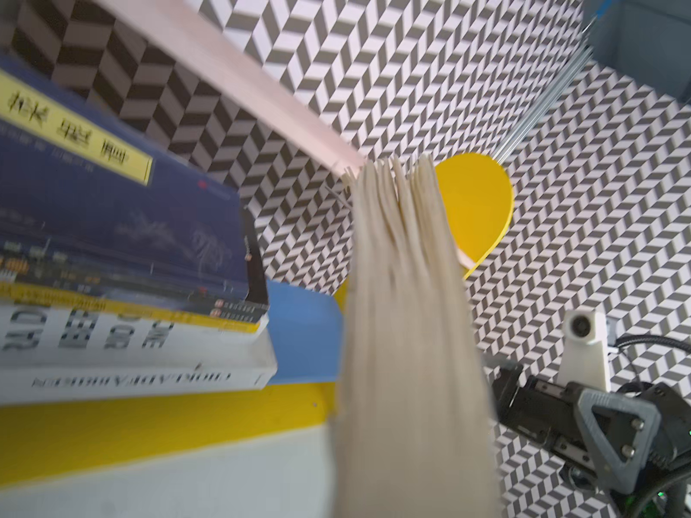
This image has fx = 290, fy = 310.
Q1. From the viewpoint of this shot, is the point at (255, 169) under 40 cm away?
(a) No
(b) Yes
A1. a

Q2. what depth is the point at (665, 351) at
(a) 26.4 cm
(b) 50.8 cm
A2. b

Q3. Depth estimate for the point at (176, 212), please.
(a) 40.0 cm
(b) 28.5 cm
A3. b

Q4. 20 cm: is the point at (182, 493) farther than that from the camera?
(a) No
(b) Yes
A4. b

